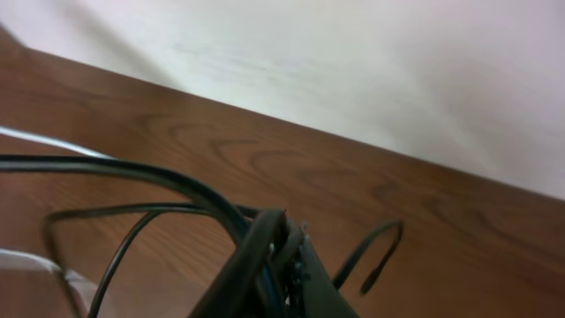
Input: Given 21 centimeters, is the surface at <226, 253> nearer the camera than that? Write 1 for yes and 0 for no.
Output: 0
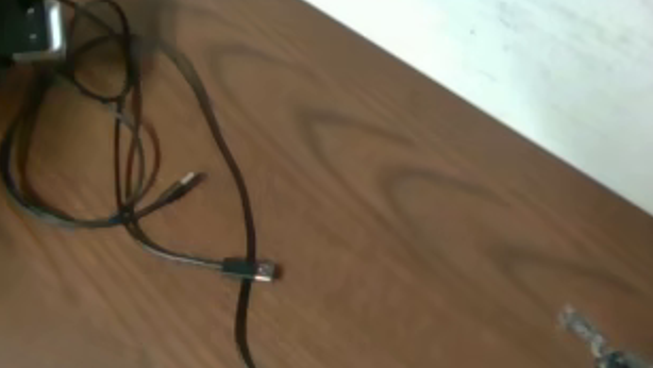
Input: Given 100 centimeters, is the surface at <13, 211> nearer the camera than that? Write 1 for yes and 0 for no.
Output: 1
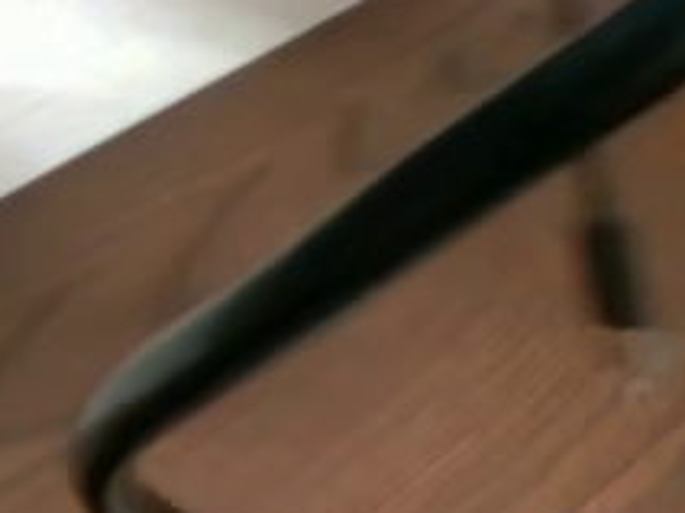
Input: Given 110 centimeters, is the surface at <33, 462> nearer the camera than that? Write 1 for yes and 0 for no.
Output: 1
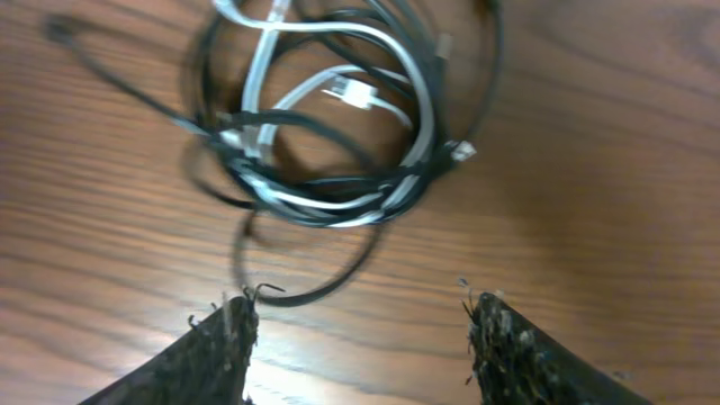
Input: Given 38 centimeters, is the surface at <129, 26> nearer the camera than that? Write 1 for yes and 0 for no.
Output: 1
